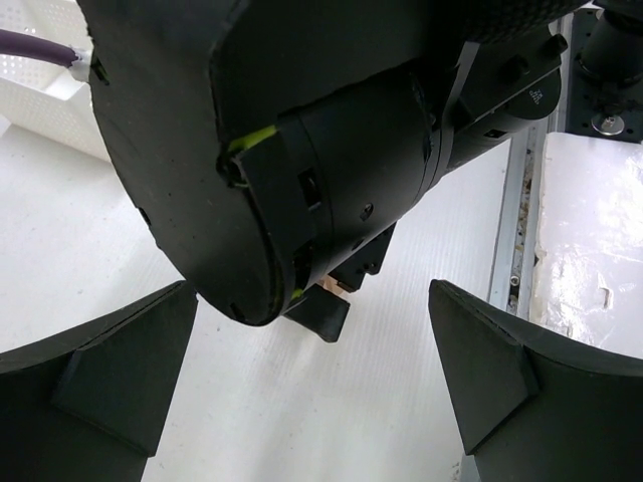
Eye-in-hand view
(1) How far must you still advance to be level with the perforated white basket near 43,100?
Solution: I'd say 0.263 m.
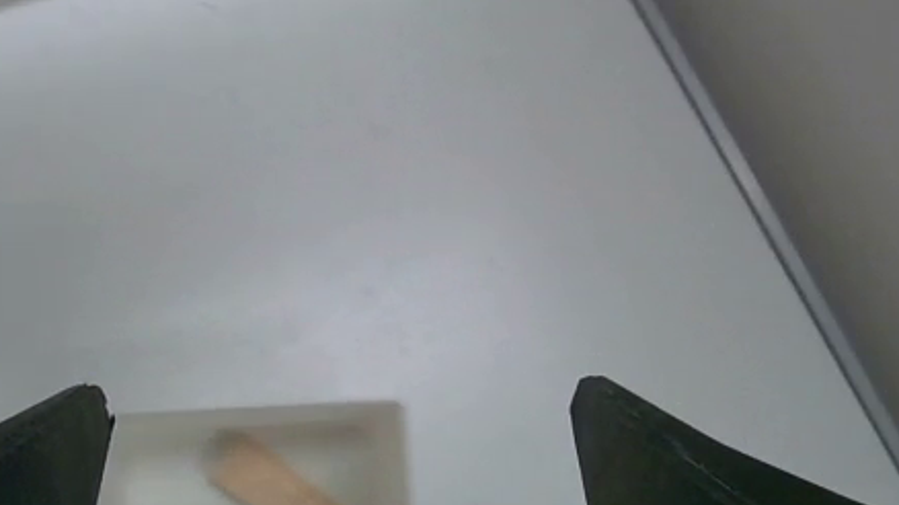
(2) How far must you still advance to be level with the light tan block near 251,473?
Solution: I'd say 0.108 m.
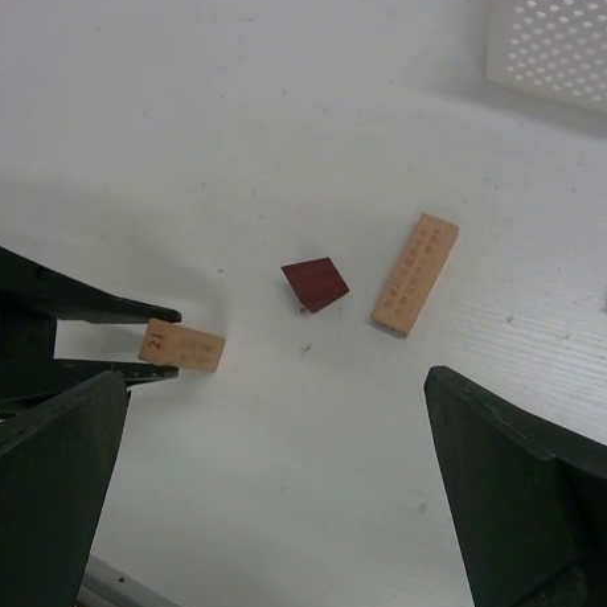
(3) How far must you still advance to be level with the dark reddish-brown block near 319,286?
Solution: I'd say 0.150 m.
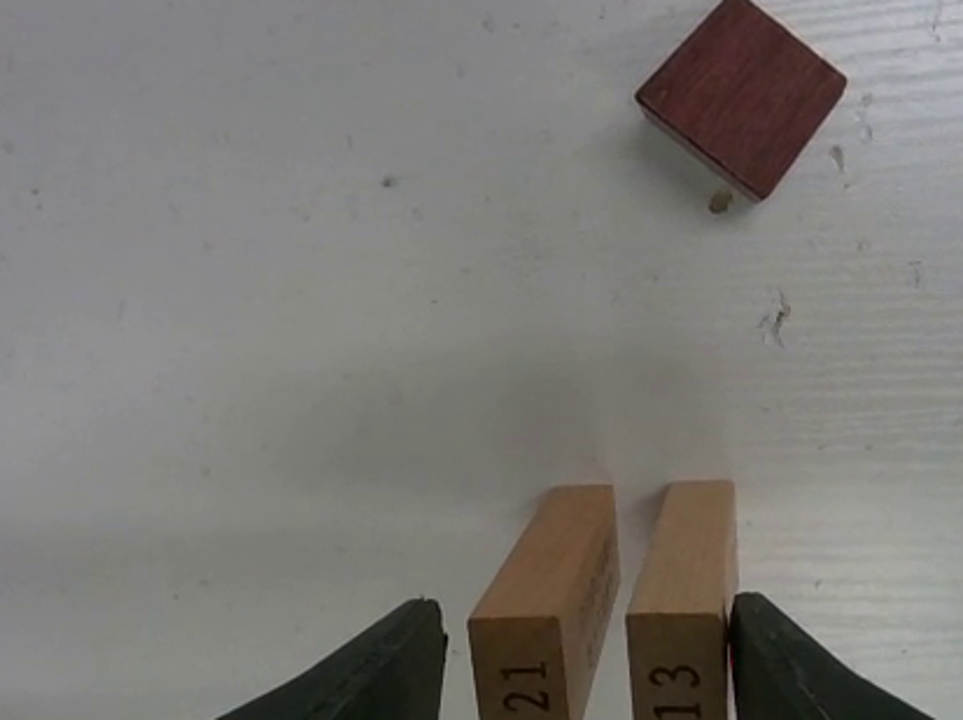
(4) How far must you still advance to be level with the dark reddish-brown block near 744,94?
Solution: I'd say 0.083 m.
